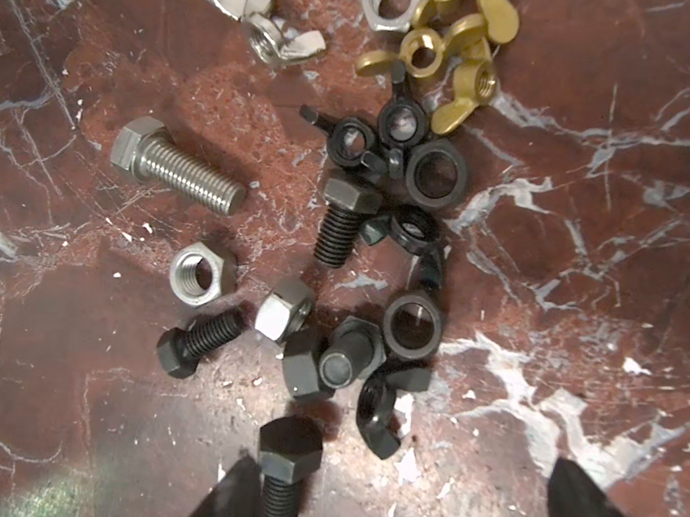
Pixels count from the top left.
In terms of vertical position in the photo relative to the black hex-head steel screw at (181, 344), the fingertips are further down.
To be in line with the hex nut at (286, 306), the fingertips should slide 4 cm left.
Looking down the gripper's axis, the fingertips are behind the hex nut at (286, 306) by 7 cm.
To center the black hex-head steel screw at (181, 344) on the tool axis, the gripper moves 9 cm left and 4 cm down.
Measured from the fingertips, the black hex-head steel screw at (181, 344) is 12 cm away.
